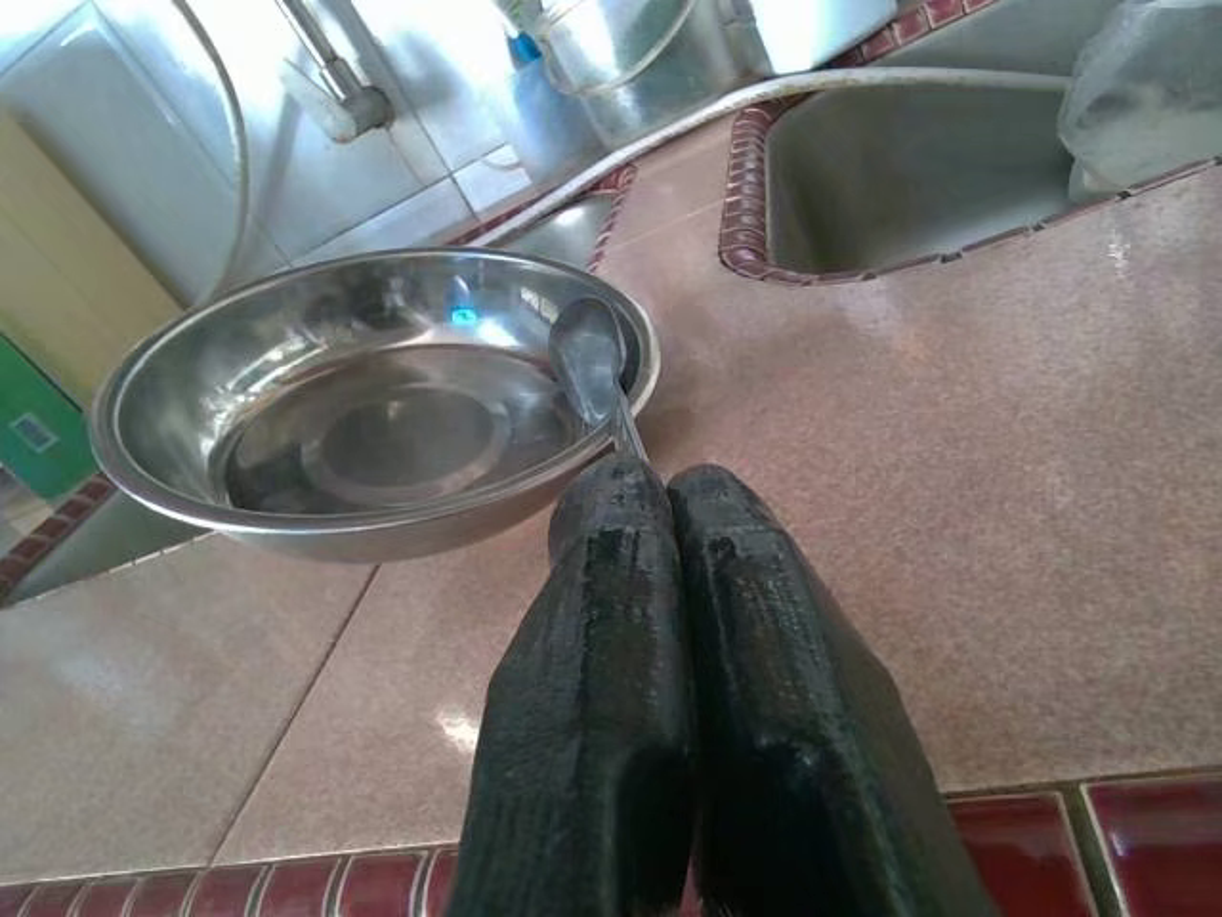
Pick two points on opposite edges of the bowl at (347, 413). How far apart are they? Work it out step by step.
Actual size: about 13.9 cm
Opposite edges: (97, 459), (657, 357)
Size in pixels = sqrt((657 - 97)^2 + (459 - 357)^2) = 569 px
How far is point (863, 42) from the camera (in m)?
0.461
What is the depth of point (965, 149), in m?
0.471
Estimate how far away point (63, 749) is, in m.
0.227
